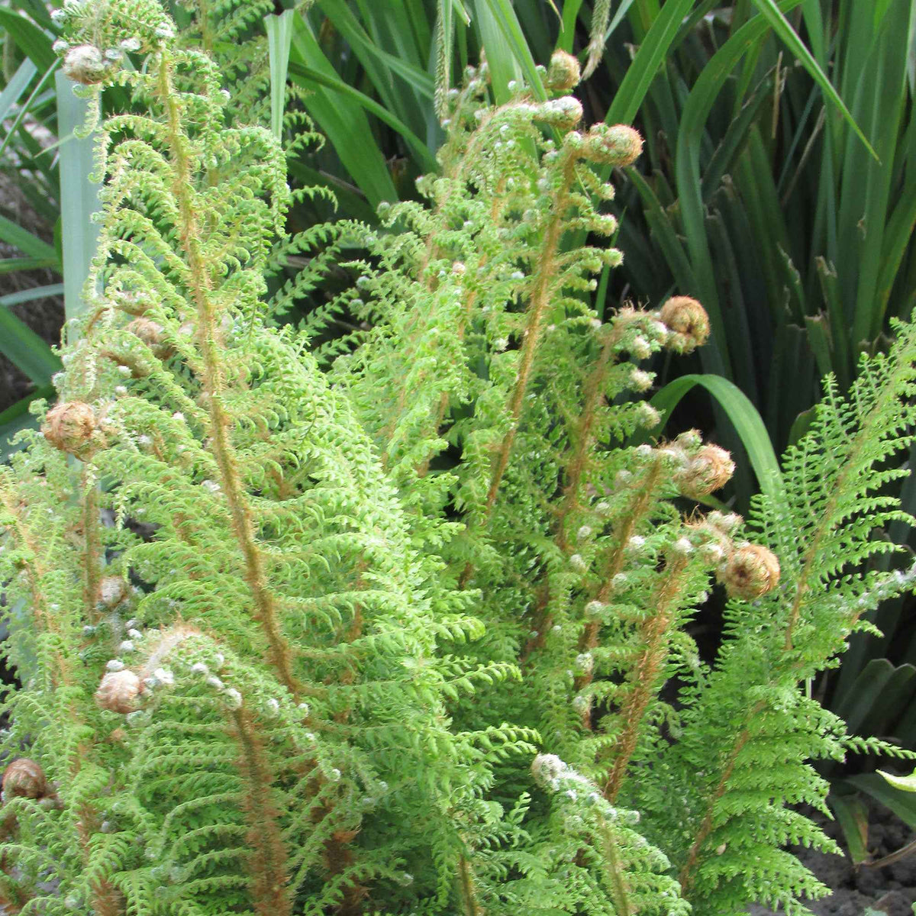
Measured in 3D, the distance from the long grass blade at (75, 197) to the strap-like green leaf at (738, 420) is 42.1 cm.
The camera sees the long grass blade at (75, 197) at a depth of 92.9 cm.
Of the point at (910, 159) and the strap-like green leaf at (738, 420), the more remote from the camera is the point at (910, 159).
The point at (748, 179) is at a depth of 112.0 cm.
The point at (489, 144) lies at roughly 83.5 cm from the camera.
